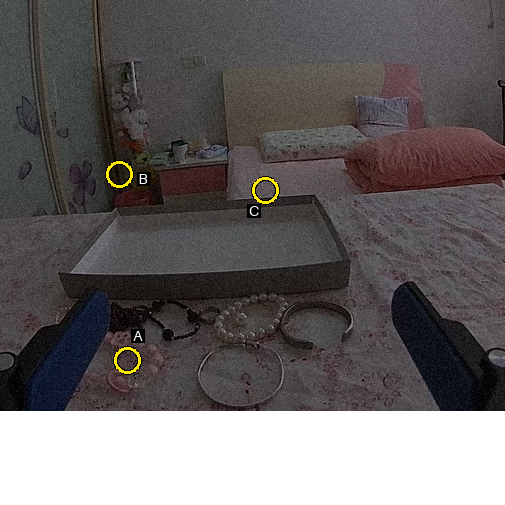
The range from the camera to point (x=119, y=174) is two hundred forty centimetres.
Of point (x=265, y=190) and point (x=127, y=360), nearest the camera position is point (x=127, y=360).
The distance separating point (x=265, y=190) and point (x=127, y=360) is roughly one hundred thirty-one centimetres.
